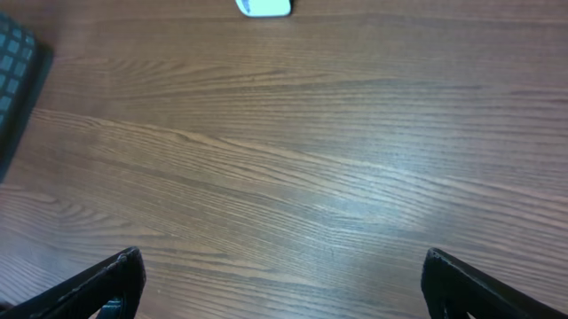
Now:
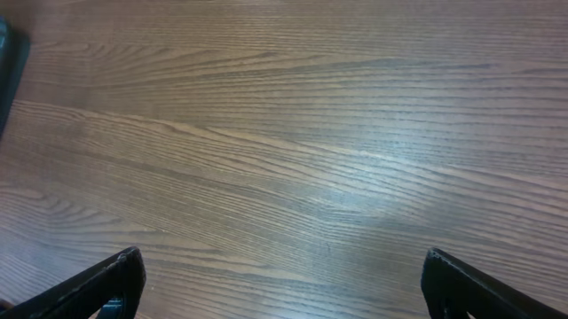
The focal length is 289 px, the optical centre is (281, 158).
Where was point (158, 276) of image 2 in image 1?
[165, 279]
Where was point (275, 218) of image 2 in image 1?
[281, 224]
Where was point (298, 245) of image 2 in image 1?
[303, 250]
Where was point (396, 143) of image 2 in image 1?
[396, 155]
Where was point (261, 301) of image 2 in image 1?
[265, 304]
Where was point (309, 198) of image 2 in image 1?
[314, 205]
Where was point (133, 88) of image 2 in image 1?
[149, 99]
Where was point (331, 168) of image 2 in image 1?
[335, 177]
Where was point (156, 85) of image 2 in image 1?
[172, 97]
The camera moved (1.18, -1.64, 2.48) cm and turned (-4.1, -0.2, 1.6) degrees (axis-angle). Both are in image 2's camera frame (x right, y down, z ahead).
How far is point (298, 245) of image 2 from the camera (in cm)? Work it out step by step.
Same point in image 1: (303, 250)
Lens distortion: small
Corrected for the turn = (303, 250) rotated by (4.1, 0.2, -1.6) degrees = (306, 227)
Parallax in y = 227 − 245 = -18 px
Pixels from centre = 227 − 158 = 69 px
Depth = (focal length × move down − pixels from centre × move ahead) / parallax = (289 × (-1.64) − 69 × 2.48) / (-18) = (-473.96 − 171.12) / (-18) = -645.08 / (-18) = 35.8 cm
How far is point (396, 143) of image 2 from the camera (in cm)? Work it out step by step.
Same point in image 1: (396, 155)
Lens distortion: small
Corrected for the turn = (396, 155) rotated by (4.1, 0.2, -1.6) degrees = (397, 131)
Parallax in y = 131 − 143 = -12 px
Pixels from centre = 131 − 158 = -27 px
Depth = (focal length × move down − pixels from centre × move ahead) / parallax = (289 × (-1.64) − (-27) × 2.48) / (-12) = (-473.96 − (-66.96)) / (-12) = -407 / (-12) = 33.9 cm
